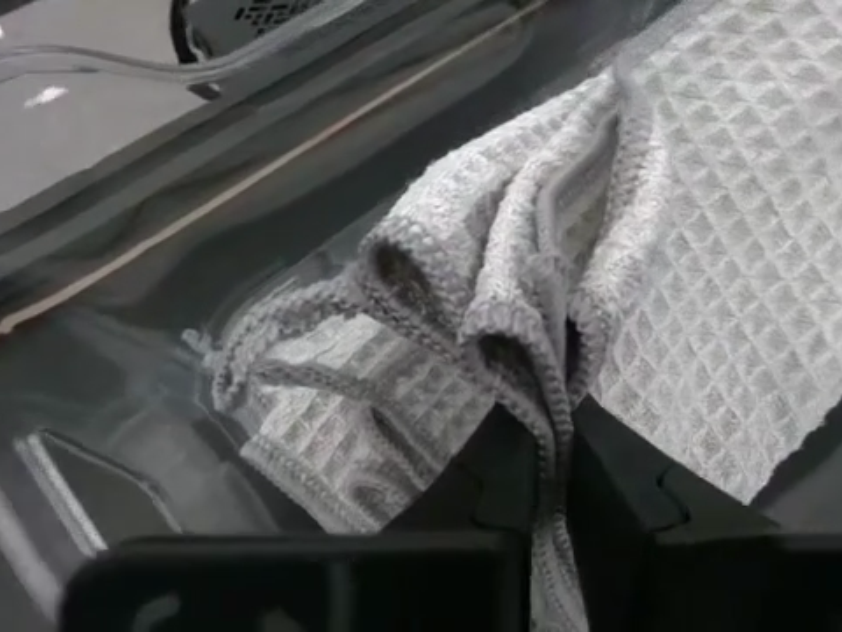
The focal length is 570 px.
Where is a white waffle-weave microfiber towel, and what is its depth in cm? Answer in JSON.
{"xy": [623, 269], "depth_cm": 9.8}
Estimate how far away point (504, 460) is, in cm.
7.5
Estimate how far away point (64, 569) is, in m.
0.151
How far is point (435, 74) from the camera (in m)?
0.201
